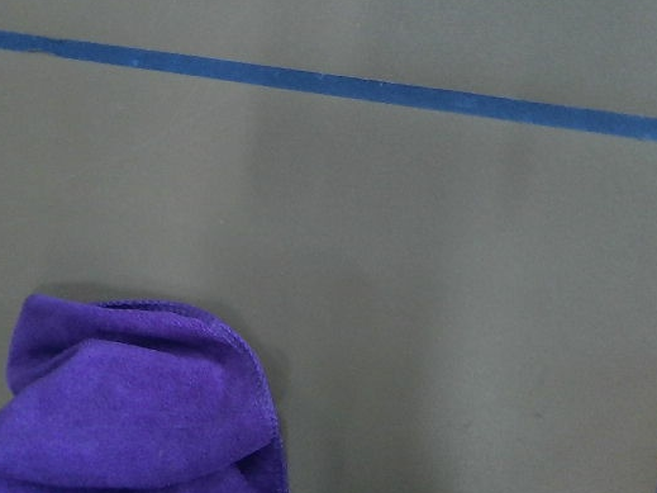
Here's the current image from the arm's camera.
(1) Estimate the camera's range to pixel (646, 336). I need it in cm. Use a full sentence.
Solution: From the viewpoint of this photo, pixel (646, 336) is 27.2 cm away.
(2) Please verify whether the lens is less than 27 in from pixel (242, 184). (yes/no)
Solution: yes
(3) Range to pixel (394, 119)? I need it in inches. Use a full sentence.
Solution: In this image, the depth of pixel (394, 119) is roughly 11.0 in.
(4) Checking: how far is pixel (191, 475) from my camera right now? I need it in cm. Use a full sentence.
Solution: The range from the camera to pixel (191, 475) is 26.6 cm.
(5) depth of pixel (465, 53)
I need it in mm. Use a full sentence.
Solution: Pixel (465, 53) is at a depth of 272 mm.
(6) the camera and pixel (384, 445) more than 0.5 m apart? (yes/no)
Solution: no
